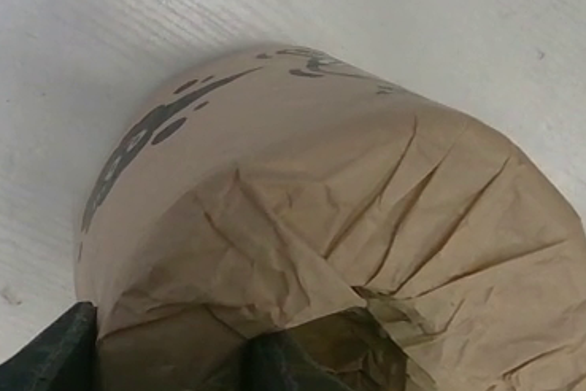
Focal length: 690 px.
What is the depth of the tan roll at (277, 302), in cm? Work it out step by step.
True size ≈ 9.1 cm
Endpoints: (101, 387), (544, 176)
Size in the image = √((544 - 101)² + (387 - 176)²) = 491 px
Depth = focal length × true size / size in the image = 690 × 9.1 / 491 = 12.8 cm
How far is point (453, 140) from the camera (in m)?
0.122
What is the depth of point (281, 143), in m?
0.120
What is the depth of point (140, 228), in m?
0.127
